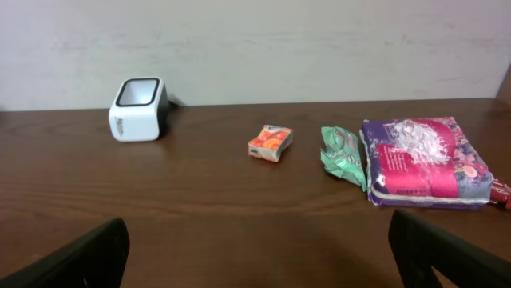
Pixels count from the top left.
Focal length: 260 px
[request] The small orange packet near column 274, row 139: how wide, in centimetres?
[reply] 5.5 centimeters
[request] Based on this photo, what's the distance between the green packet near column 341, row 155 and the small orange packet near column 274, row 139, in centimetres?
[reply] 10.6 centimeters
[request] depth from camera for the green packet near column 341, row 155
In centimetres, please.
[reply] 35.8 centimeters
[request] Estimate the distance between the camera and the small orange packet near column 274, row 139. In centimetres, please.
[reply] 41.3 centimeters
